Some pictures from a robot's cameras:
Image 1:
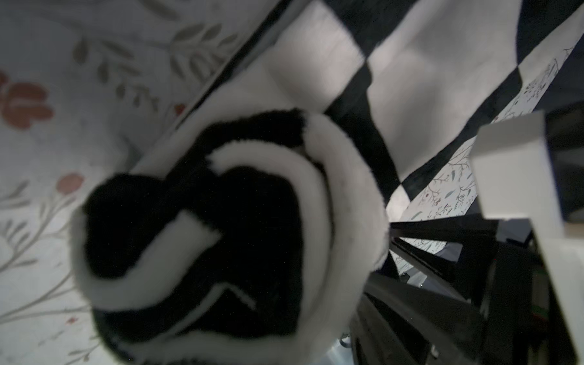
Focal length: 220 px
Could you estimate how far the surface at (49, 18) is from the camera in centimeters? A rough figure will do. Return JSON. {"estimate_cm": 7}
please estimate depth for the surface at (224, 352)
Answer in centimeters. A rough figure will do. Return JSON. {"estimate_cm": 7}
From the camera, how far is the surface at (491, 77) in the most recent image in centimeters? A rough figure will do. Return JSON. {"estimate_cm": 19}
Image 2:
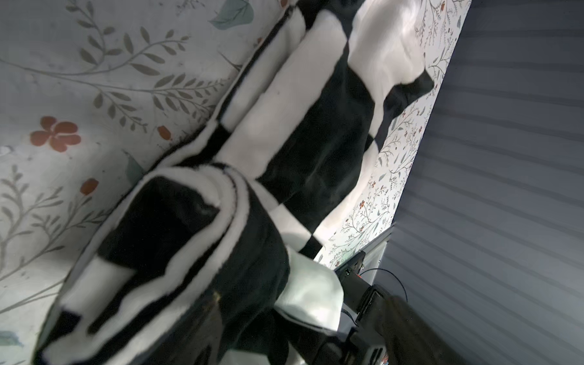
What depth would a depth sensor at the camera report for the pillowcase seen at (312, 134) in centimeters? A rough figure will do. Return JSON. {"estimate_cm": 19}
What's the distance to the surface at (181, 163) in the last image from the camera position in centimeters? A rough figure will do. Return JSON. {"estimate_cm": 15}
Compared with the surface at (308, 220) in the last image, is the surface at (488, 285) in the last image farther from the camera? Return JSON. {"estimate": true}
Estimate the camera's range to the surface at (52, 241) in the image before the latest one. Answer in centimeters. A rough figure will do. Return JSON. {"estimate_cm": 9}
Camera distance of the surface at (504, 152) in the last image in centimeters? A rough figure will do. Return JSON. {"estimate_cm": 48}
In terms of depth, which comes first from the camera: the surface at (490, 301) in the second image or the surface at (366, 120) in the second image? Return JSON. {"estimate": "surface at (366, 120) in the second image"}
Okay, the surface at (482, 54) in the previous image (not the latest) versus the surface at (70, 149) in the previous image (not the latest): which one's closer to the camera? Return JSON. {"estimate": "surface at (70, 149) in the previous image (not the latest)"}
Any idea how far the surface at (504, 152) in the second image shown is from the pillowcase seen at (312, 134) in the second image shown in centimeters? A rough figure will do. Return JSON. {"estimate_cm": 55}
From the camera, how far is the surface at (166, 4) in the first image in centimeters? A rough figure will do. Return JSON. {"estimate_cm": 8}
